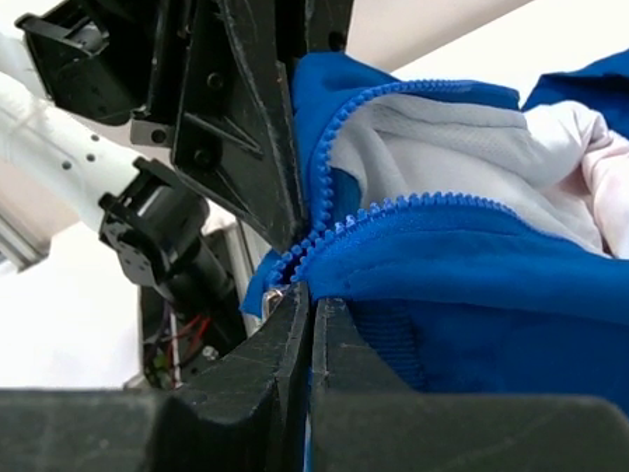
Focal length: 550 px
deeper object, the surface at (370, 357) vs the surface at (520, 338)	surface at (520, 338)
sensor-to-surface at (273, 10) distance (centimeters)	18.5
the surface at (345, 203) camera range (centimeters)	16.3
the surface at (369, 374) camera range (centimeters)	8.5
the surface at (255, 35) depth (from camera) (centimeters)	18.1
camera range to the surface at (339, 329) (centimeters)	10.7
d(the surface at (255, 35), the surface at (273, 10)) (centimeters)	1.2
